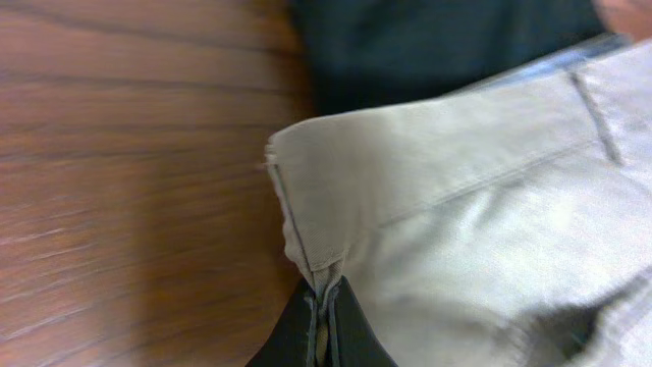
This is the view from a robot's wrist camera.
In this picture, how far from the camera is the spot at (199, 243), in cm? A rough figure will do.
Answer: Approximately 12 centimeters.
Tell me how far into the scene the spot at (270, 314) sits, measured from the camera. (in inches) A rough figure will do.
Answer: Approximately 5 inches.
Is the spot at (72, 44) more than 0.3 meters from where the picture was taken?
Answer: Nope.
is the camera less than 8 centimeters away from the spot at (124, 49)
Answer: Nope.
